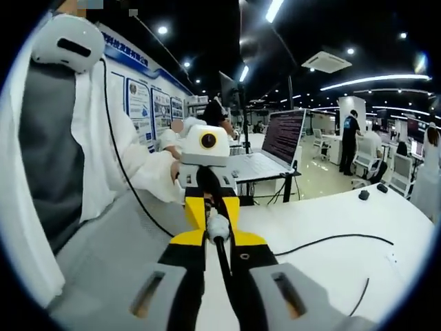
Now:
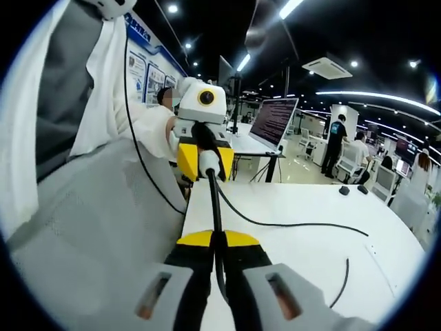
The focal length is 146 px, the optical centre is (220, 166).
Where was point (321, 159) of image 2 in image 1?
[337, 157]
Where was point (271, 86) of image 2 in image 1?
[276, 91]
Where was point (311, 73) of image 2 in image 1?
[311, 70]
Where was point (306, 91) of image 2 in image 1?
[310, 89]
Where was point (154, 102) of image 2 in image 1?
[163, 126]
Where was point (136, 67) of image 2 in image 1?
[139, 94]
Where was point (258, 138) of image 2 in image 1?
[271, 156]
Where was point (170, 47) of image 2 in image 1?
[169, 68]
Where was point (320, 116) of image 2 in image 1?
[329, 112]
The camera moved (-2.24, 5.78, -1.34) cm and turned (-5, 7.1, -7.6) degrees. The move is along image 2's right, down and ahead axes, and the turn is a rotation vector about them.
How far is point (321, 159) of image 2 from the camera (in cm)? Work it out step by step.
Match in image 1: (337, 157)
Lens distortion: too large to triangulate
Estimated depth: about 334.7 cm
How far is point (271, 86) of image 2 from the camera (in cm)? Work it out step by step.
Match in image 1: (276, 91)
Lens distortion: too large to triangulate
Estimated depth: about 456.8 cm
